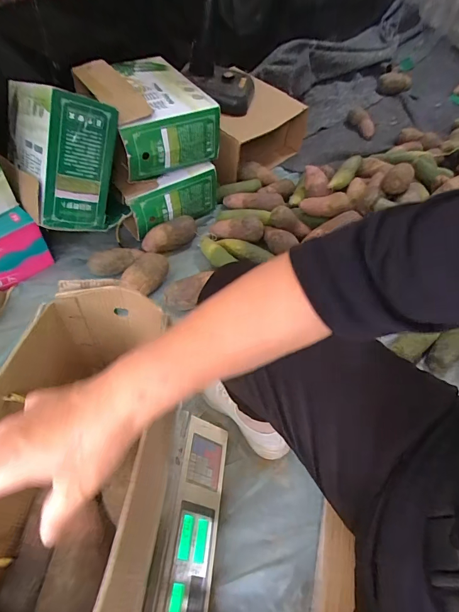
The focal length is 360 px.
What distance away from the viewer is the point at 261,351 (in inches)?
10.63

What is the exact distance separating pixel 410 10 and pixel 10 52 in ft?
6.698

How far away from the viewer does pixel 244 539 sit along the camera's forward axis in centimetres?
59.6

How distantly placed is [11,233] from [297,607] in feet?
2.895

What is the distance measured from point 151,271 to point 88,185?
23.4 centimetres

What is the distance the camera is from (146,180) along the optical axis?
915 millimetres

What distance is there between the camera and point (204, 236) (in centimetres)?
101.4

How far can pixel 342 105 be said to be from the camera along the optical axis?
5.359 ft

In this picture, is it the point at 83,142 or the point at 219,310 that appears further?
the point at 83,142

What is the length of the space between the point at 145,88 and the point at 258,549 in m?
1.030

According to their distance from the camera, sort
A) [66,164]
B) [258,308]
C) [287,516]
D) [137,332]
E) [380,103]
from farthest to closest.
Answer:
1. [380,103]
2. [66,164]
3. [287,516]
4. [137,332]
5. [258,308]

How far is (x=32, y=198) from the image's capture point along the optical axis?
2.634 feet

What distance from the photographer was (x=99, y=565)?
1.209 feet

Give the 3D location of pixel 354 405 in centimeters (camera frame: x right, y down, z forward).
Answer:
(12.2, 9.8, 35.1)

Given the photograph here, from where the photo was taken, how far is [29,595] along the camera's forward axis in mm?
377

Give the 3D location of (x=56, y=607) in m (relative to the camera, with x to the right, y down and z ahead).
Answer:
(-0.162, 0.282, 0.334)

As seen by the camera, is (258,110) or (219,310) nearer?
(219,310)

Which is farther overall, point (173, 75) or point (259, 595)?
point (173, 75)

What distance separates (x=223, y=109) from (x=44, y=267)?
2.361ft

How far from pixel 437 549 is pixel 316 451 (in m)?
0.133

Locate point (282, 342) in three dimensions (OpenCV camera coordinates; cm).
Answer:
(3.9, 2.7, 26.9)

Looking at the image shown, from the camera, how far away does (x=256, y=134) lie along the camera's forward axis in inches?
46.75

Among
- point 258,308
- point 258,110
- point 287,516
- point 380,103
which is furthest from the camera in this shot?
point 380,103
